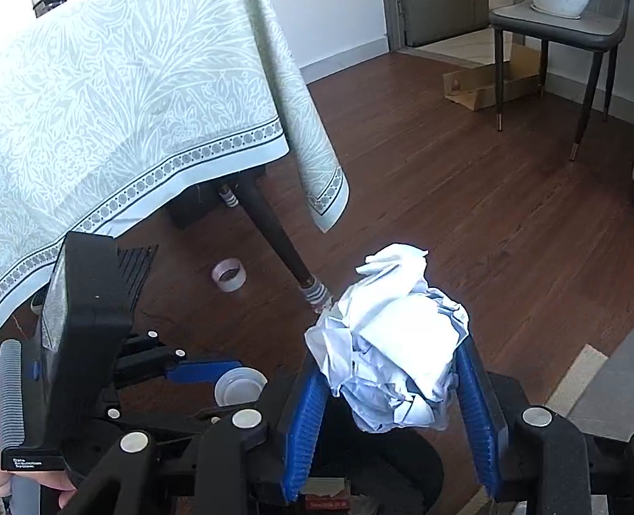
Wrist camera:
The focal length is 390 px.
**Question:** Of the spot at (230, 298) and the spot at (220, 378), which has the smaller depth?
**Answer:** spot at (220, 378)

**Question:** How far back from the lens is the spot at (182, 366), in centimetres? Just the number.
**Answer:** 24.7

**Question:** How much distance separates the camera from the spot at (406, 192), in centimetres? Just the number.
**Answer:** 107.0

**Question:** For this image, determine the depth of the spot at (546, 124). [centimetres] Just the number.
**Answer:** 118.3

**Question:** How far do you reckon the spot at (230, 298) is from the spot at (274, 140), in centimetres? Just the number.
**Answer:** 56.0

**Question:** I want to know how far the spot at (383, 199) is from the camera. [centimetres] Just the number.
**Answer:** 107.2

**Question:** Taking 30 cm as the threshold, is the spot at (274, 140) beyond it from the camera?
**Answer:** yep

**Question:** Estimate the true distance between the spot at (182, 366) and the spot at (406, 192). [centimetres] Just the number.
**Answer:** 92.9

